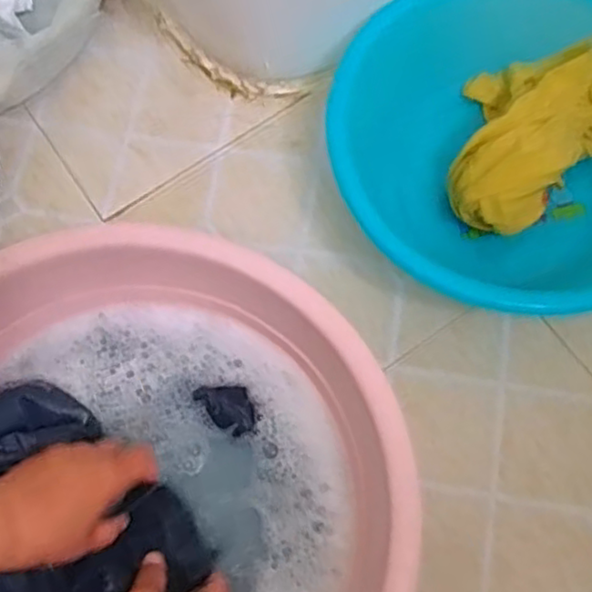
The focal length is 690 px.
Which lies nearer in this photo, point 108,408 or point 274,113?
point 108,408

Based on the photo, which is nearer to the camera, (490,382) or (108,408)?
(108,408)

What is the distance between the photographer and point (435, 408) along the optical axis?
665 millimetres

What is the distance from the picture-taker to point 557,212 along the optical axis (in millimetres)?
742

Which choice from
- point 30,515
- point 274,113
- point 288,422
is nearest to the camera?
point 30,515

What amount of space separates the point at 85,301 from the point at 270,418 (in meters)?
0.187

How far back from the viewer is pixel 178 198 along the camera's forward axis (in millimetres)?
755

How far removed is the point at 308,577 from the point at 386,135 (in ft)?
1.421

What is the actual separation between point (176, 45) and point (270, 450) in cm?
51.3

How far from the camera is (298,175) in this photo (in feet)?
2.488

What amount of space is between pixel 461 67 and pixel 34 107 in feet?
1.565

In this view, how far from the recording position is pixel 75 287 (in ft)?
1.856

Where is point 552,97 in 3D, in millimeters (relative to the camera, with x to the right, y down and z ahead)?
(249, -192, 690)

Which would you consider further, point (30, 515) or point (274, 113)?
point (274, 113)

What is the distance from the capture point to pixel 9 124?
783 mm

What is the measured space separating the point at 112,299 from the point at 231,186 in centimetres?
22.3

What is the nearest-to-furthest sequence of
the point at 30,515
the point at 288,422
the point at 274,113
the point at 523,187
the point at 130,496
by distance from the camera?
the point at 30,515, the point at 130,496, the point at 288,422, the point at 523,187, the point at 274,113

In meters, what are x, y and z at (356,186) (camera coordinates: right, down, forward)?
(0.059, -0.107, 0.687)

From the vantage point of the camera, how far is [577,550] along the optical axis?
0.620 m

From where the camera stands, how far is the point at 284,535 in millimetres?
528

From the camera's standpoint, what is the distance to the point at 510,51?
2.471 feet

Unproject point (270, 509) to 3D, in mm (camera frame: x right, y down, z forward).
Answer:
(-21, 168, 535)

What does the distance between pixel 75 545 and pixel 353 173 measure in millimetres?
423
